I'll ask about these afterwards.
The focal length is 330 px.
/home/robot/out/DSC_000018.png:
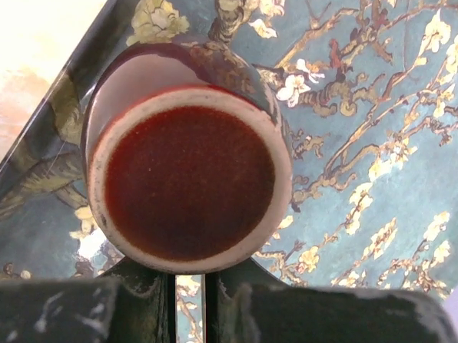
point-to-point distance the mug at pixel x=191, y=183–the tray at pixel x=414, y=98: 18.4 centimeters
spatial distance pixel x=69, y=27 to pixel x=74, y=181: 6.6 centimeters
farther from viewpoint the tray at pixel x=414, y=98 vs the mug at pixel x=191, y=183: the tray
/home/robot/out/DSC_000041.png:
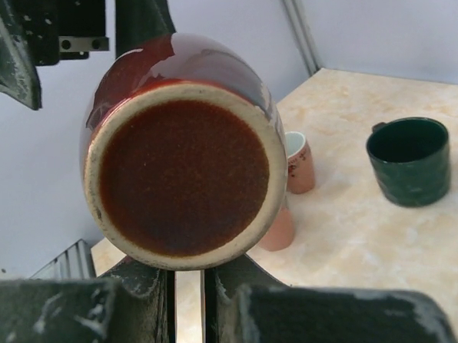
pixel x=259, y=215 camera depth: 7.9 centimeters
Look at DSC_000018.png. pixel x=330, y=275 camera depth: 22.9 centimeters
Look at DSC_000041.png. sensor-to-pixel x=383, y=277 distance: 40.0 centimeters
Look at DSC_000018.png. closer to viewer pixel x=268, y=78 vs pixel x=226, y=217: pixel x=226, y=217
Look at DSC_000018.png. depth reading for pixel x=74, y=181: 14.5 centimeters
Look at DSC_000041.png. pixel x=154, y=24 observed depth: 17.3 centimeters
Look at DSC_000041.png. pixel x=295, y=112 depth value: 75.0 centimeters
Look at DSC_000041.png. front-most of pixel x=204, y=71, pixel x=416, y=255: pixel x=204, y=71
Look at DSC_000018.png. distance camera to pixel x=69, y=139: 13.8 centimeters
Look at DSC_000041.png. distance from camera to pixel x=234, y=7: 73.8 centimeters
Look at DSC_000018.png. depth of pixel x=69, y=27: 12.9 centimeters
